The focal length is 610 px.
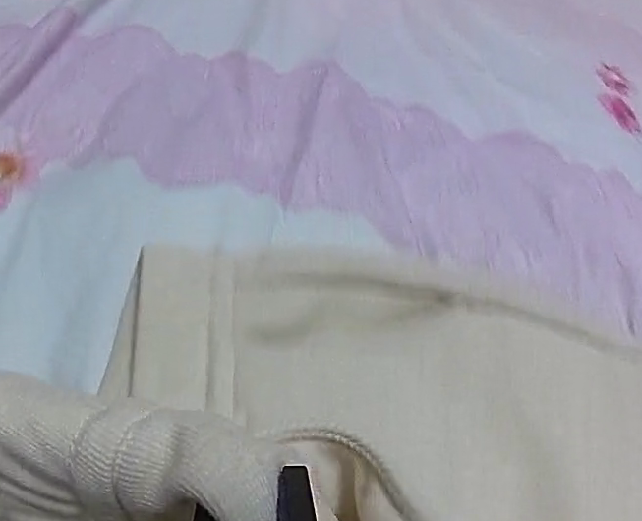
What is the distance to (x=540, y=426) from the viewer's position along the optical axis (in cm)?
28.1

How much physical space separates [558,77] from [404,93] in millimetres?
141

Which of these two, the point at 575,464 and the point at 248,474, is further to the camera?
the point at 575,464

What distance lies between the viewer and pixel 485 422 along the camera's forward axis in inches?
10.92

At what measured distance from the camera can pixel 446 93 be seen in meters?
0.41

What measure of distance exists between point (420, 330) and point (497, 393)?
1.98 inches

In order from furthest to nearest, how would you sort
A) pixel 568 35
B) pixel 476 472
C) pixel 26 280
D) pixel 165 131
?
1. pixel 568 35
2. pixel 165 131
3. pixel 26 280
4. pixel 476 472

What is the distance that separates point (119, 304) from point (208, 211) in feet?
0.25

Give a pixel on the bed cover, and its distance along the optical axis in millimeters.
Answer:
[259, 59], 409 millimeters

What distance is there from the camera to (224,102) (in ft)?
1.27

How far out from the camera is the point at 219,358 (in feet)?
0.85

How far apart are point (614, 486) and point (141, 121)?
35.3cm

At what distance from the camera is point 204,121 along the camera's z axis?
377 millimetres

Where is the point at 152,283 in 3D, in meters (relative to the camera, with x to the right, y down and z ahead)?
(-0.077, 0.010, 0.270)

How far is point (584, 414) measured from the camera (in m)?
0.29

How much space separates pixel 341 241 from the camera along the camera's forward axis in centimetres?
33.6

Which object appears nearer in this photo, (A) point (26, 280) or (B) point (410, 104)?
(A) point (26, 280)

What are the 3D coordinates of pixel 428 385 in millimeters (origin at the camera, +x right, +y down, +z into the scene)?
(52, 59, 282)
